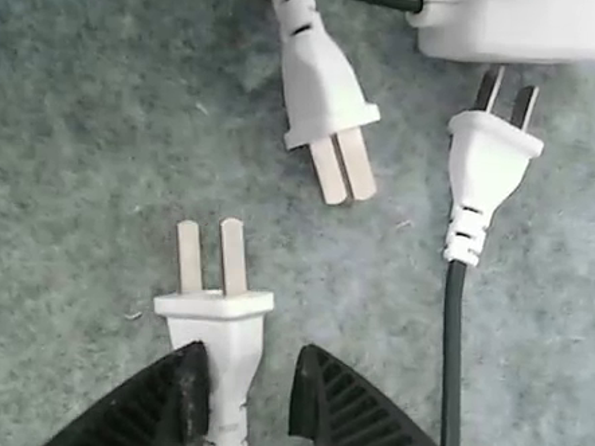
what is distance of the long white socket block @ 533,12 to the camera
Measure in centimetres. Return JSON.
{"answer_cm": 14.3}
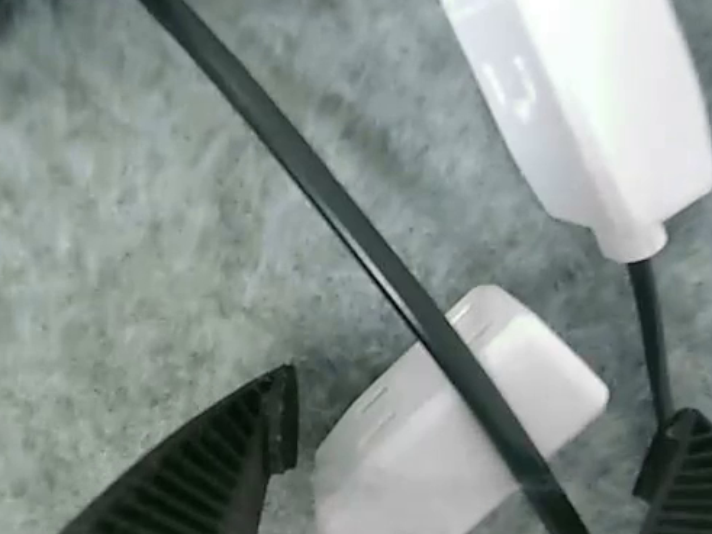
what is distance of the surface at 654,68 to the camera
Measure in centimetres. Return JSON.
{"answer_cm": 9.5}
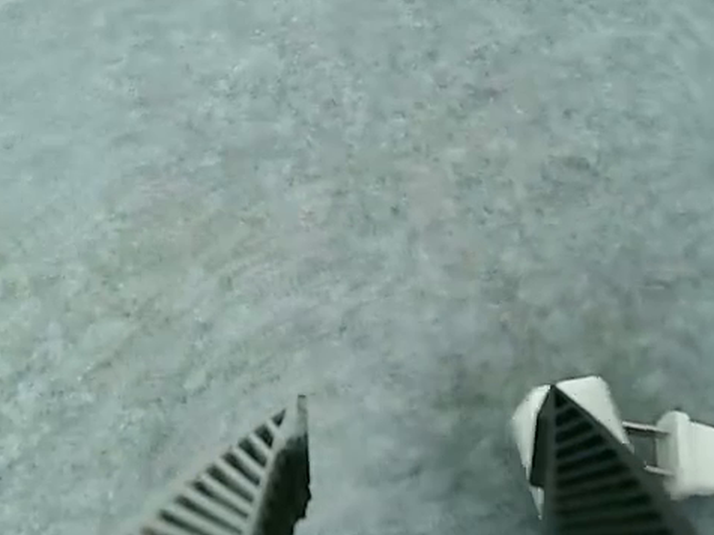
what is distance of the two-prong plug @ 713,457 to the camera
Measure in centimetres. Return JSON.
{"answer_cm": 18.4}
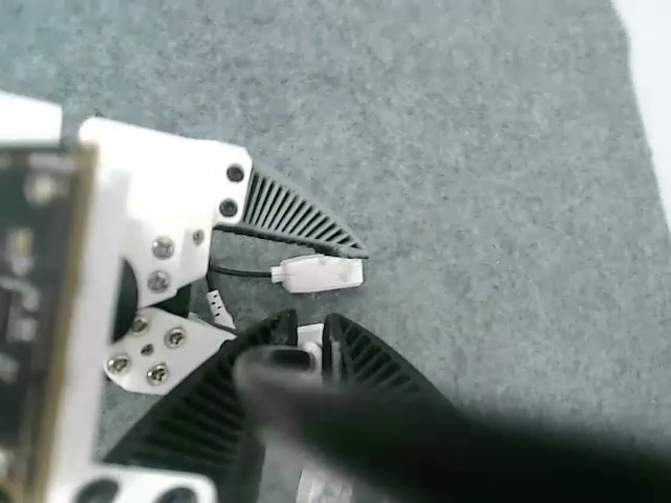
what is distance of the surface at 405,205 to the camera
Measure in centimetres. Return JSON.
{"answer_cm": 34.1}
